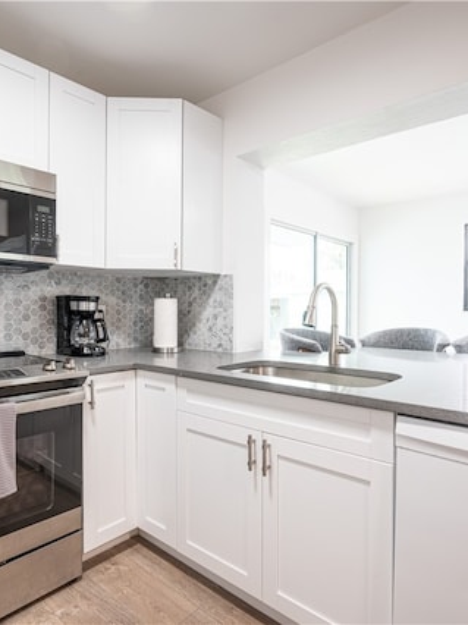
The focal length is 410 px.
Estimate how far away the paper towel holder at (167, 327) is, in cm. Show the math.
Edges: (165, 296), (165, 353)
True span ≈ 34.3 cm
Span in pixels = 353 − 296 = 57 px
Distance = focal length × true span ÷ span in pixels = 410 × 34.3 ÷ 57 = 246.7 cm
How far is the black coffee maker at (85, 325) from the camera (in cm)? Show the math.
Edges: (82, 295), (82, 356)
True span ≈ 33.3 cm
Span in pixels = 356 − 295 = 61 px
Distance = focal length × true span ÷ span in pixels = 410 × 33.3 ÷ 61 = 223.8 cm
